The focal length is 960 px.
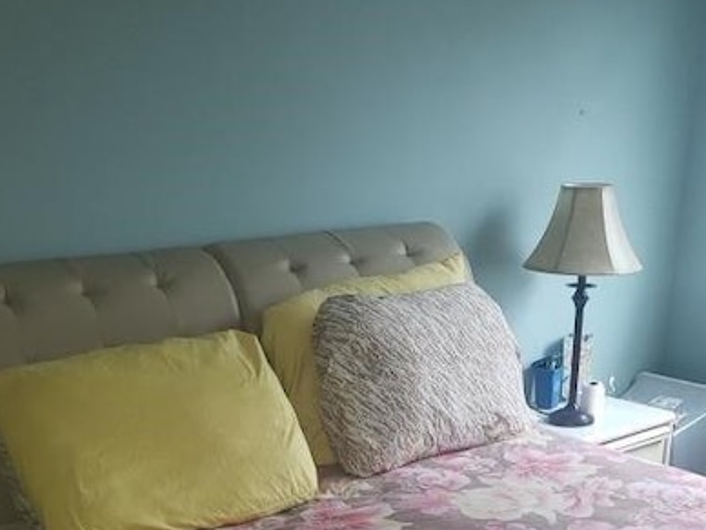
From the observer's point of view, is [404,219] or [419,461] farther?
[404,219]

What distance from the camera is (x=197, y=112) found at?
235 centimetres

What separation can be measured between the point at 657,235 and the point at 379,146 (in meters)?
1.41

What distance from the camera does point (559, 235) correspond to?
2.87 meters

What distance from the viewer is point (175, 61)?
2289 mm

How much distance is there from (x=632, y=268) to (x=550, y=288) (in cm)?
42

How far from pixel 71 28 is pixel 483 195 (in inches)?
53.7

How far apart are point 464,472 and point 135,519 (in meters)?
0.77

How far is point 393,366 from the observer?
7.18 feet

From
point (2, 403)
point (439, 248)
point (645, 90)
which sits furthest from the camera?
point (645, 90)

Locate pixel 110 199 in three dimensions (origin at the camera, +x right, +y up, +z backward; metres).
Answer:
(-0.56, 0.15, -2.25)

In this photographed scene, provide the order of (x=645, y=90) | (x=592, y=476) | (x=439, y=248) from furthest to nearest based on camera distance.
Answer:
(x=645, y=90) → (x=439, y=248) → (x=592, y=476)

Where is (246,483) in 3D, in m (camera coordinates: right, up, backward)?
(-0.21, -0.43, -1.90)

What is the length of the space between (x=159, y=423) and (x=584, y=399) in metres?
1.56

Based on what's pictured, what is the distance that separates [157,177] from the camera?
2309mm

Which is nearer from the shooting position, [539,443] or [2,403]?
[2,403]

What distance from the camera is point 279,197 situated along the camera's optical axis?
2.53 metres

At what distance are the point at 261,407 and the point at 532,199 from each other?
1466mm

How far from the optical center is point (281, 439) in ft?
6.51

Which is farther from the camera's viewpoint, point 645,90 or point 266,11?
point 645,90

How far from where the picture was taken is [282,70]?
248 cm

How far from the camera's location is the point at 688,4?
135 inches

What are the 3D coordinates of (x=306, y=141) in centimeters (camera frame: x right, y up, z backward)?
(-12, 33, -256)
